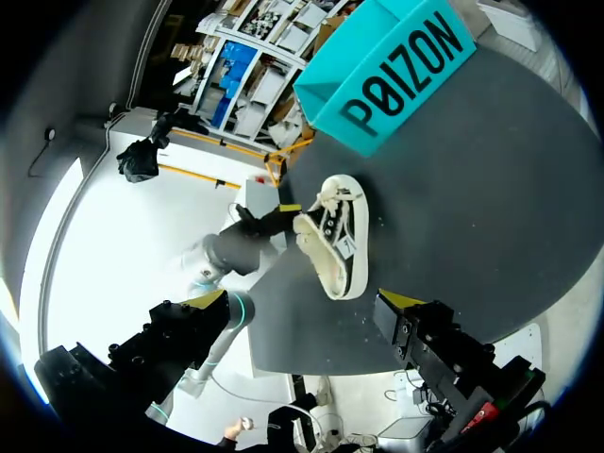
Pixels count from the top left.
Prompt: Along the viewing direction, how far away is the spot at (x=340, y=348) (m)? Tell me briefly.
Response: About 0.35 m.

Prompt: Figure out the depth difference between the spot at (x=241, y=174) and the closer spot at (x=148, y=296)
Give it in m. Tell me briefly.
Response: That's about 1.21 m.

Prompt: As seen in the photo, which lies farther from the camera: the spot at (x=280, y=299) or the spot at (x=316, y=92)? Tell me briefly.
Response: It's the spot at (x=280, y=299).

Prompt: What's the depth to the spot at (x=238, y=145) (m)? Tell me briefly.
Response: 2.31 m from the camera.

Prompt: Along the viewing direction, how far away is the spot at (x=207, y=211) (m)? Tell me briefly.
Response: 1.96 m from the camera.

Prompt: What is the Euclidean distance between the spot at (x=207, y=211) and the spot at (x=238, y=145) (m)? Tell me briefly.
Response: Roughly 0.95 m in a straight line.

